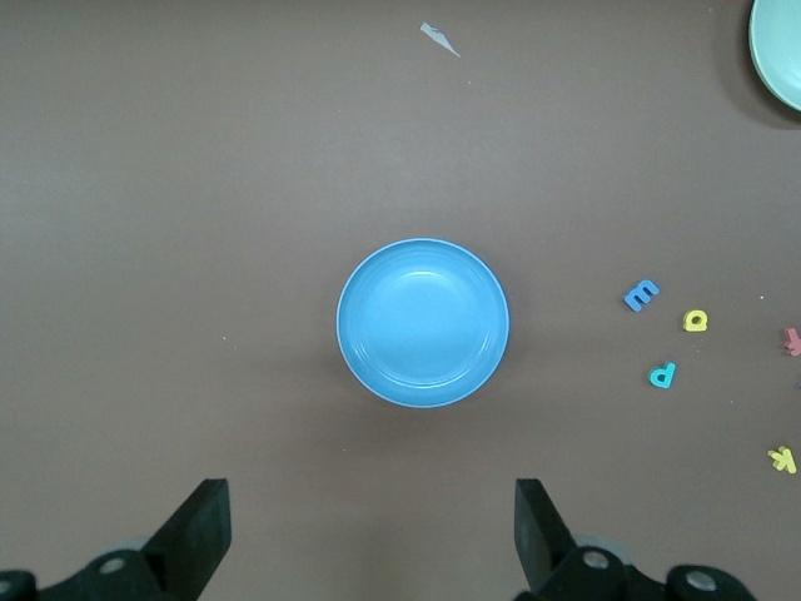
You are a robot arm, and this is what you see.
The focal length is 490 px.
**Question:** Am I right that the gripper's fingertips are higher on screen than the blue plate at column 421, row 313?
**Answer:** No.

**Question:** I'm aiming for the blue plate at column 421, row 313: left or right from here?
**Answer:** With respect to the fingers, the blue plate at column 421, row 313 is located on the right.

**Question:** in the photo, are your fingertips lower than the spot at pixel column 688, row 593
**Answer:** No.

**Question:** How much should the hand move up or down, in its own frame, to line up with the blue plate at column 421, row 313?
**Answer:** Seen from the wrist camera, the blue plate at column 421, row 313 sits off the gripper axis vertically, at 0.017 meters up.

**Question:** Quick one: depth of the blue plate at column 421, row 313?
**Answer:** The blue plate at column 421, row 313 sits 0.571 meters from the camera.

